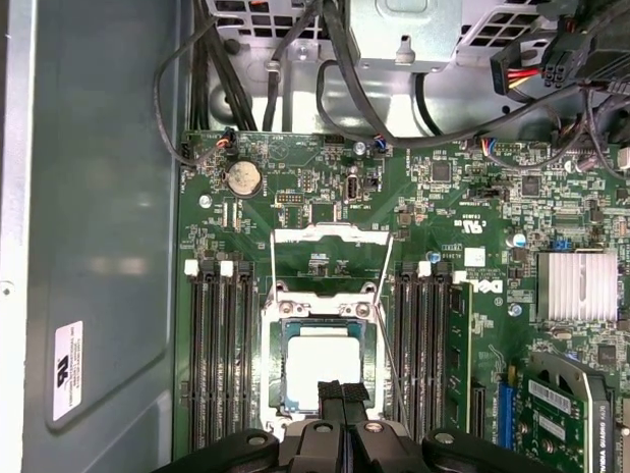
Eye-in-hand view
the depth at the cpu cover at (332, 234)?
roughly 9.6 inches
The thin locking lever at (395, 364) — depth?
roughly 9.7 inches
Checking: how far is the finned heat sink at (577, 285) from my camera right now?
roughly 9.5 inches
Please report the distance between the lens and the point at (426, 172).
roughly 10.0 inches
What distance separates the point at (212, 141) from the camera?
roughly 9.8 inches
